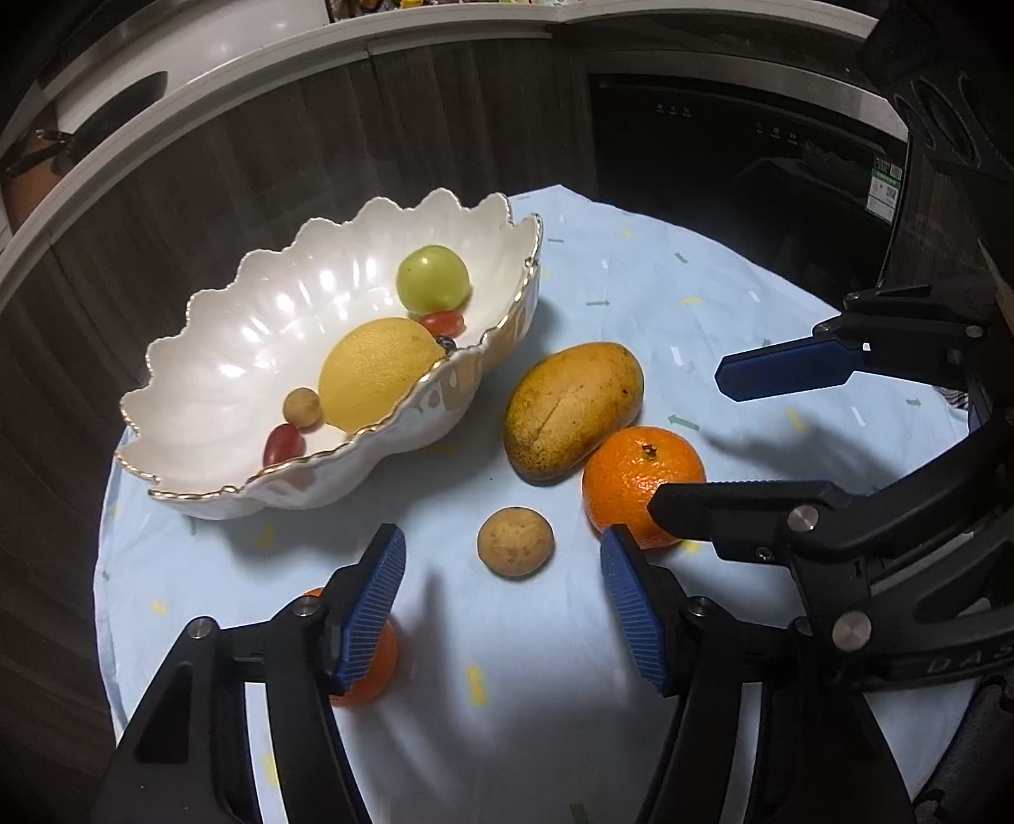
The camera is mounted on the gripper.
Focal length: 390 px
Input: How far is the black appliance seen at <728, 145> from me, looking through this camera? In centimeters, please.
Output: Somewhere near 53.0 cm.
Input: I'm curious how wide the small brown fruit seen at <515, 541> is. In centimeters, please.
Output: Just about 2.7 cm.
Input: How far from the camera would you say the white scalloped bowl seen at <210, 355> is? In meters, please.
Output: Depth: 0.232 m.
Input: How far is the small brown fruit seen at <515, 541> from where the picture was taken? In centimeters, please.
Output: 13.0 cm.
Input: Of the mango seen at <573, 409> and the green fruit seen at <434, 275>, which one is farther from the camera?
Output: Looks like the green fruit.
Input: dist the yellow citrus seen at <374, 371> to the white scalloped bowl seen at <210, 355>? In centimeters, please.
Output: Straight line: 19.3 cm.
